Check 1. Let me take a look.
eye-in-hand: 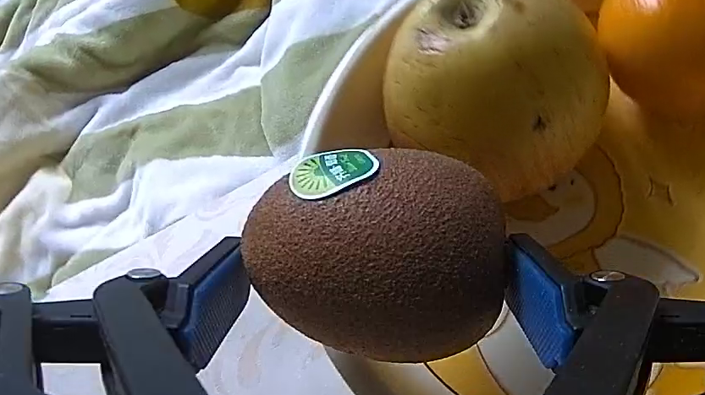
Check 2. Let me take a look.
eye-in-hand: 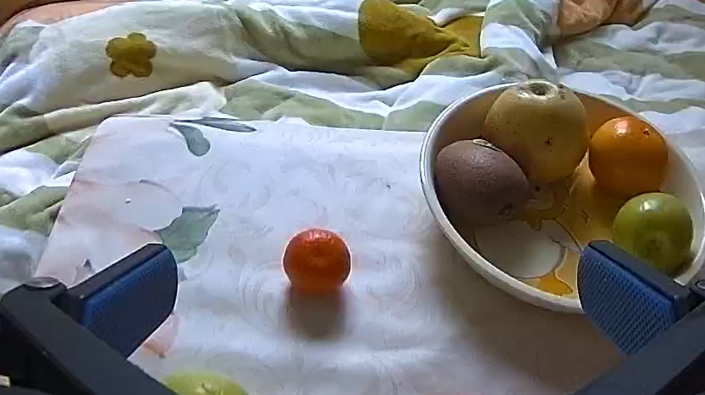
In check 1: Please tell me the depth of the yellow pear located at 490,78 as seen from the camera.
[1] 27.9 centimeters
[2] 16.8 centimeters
2
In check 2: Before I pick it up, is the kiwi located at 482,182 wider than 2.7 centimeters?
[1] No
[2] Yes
2
